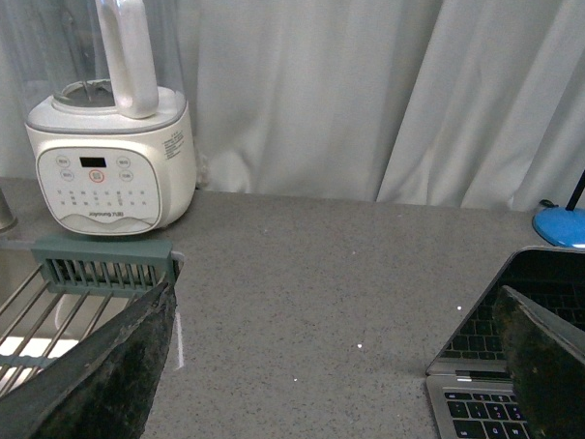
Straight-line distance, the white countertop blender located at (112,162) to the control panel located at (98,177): 3.0 centimetres.
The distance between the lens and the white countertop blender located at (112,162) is 48.6 centimetres.
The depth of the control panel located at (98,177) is 49.5 centimetres.
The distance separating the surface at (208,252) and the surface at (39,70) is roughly 32.0 centimetres.
